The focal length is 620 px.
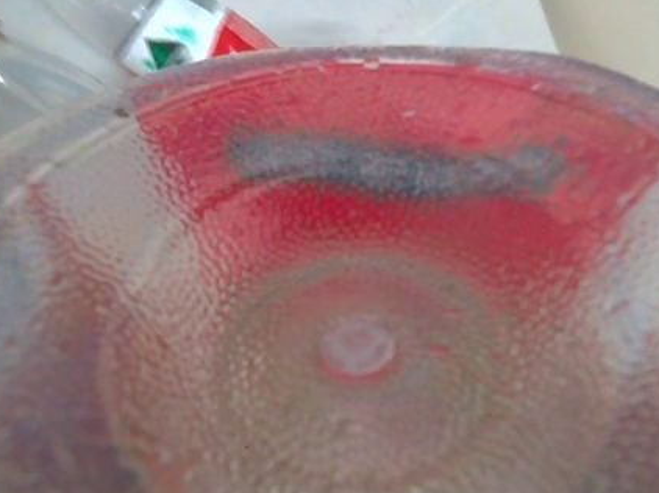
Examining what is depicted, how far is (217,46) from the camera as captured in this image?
344mm

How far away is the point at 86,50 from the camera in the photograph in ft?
1.15

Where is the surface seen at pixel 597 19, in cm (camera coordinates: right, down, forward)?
(31.7, -26.9, 71.5)

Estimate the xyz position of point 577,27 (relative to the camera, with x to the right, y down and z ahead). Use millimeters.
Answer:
(300, -266, 734)

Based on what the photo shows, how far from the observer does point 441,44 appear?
56.4 centimetres

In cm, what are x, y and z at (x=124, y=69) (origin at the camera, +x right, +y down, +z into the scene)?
(-12.2, -10.5, 36.2)

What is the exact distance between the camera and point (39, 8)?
1.117 feet

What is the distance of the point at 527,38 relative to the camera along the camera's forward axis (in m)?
0.67

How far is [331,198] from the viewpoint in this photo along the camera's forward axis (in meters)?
0.15

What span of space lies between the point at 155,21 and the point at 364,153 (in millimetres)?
222

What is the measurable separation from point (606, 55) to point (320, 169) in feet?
2.23

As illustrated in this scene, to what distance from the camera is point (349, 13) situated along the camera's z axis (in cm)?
50.0

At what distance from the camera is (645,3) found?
2.203 ft

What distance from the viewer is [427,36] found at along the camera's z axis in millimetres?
555
